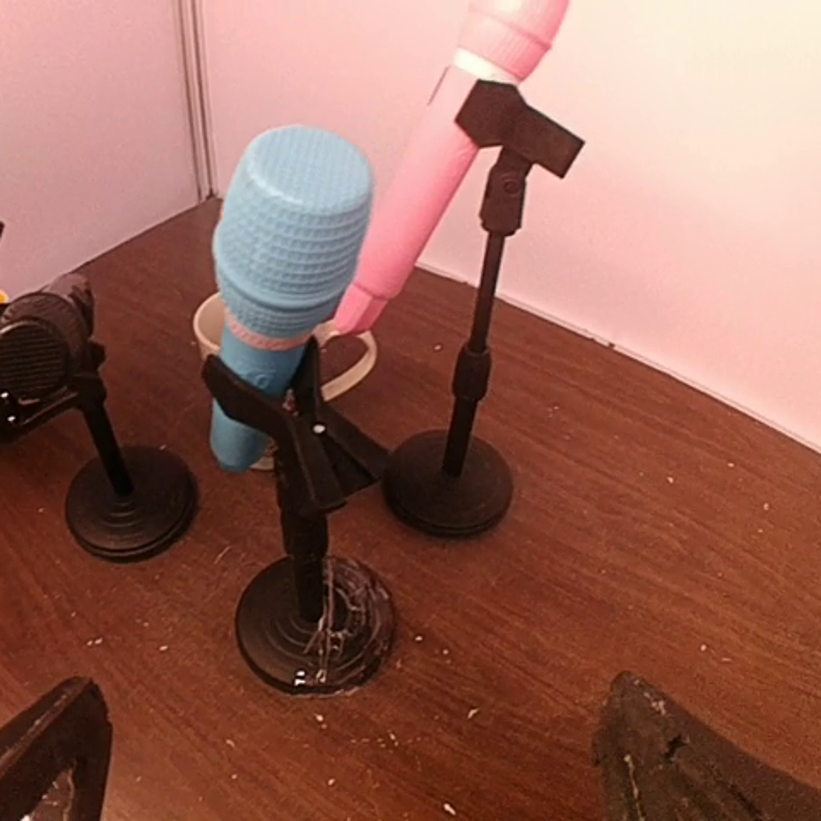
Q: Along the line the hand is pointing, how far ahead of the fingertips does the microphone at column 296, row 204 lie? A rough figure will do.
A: About 0.08m along the axis.
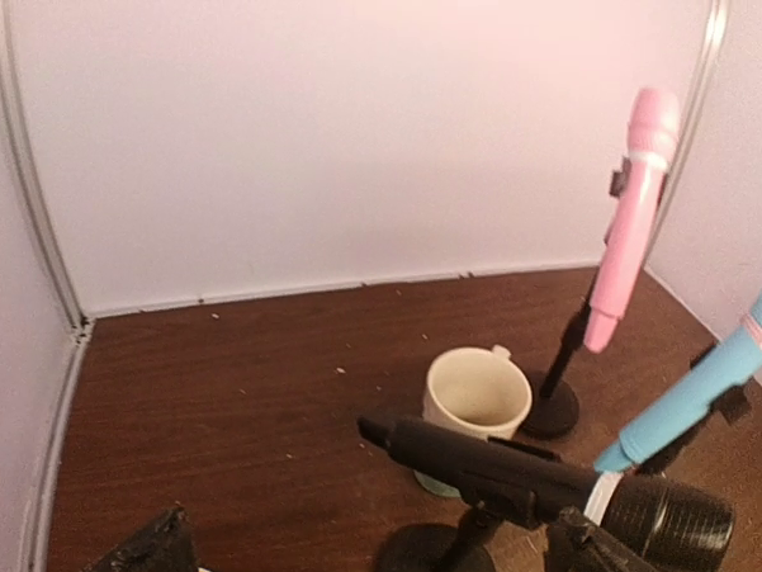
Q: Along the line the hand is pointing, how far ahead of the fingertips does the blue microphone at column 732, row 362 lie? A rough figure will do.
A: About 0.12m along the axis.
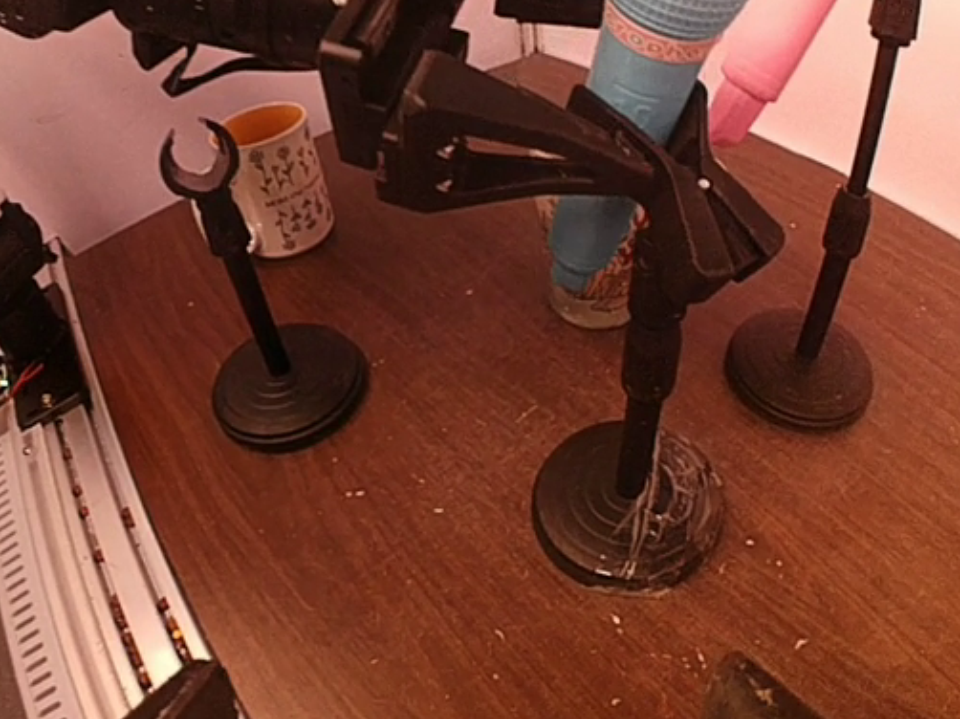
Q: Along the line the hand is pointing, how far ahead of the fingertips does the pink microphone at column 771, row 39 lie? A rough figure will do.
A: About 0.22m along the axis.
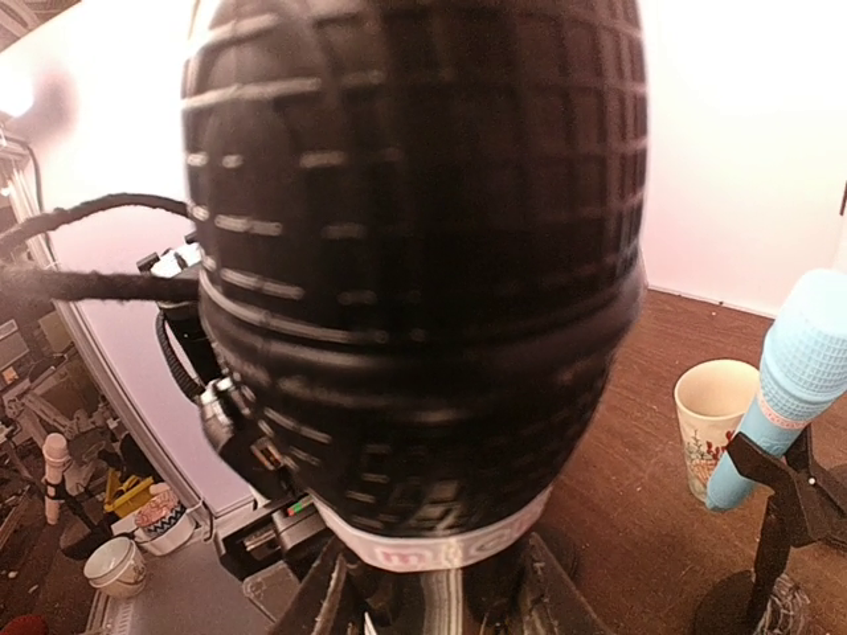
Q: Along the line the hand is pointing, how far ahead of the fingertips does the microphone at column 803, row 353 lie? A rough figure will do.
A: About 0.05m along the axis.
